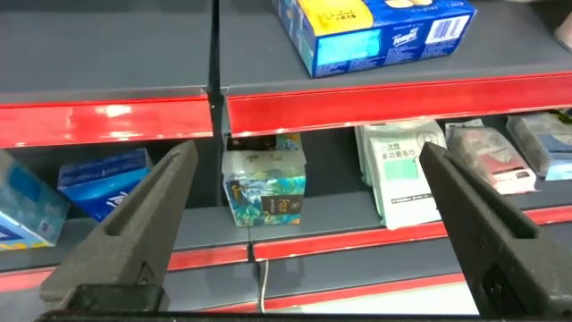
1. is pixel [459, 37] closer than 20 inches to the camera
yep
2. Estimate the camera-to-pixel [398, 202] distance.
about 25.3 inches
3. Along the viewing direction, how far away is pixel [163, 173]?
about 3.9 inches
